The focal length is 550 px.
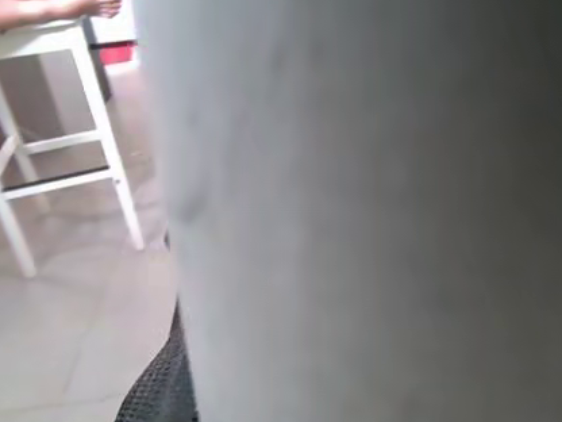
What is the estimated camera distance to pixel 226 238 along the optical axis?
57mm

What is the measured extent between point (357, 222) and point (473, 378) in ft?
0.064

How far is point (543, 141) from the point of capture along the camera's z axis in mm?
43

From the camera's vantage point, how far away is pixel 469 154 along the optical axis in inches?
1.76

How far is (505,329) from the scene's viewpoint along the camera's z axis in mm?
50

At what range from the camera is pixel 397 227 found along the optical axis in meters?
0.048

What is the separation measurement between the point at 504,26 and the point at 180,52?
29 millimetres

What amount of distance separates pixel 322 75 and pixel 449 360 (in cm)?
3.0

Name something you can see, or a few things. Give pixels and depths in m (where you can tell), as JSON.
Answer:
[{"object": "leg", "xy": [431, 207], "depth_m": 0.047}, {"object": "white stool", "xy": [38, 98]}]

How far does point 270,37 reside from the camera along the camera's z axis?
47mm

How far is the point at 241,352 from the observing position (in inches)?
2.38

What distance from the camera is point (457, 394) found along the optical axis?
0.175 feet

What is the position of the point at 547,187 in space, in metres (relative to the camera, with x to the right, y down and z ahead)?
(0.023, -0.002, 0.045)

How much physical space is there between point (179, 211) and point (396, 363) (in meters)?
0.028

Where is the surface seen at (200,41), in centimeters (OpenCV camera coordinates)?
(-0.7, -1.6, 5.1)
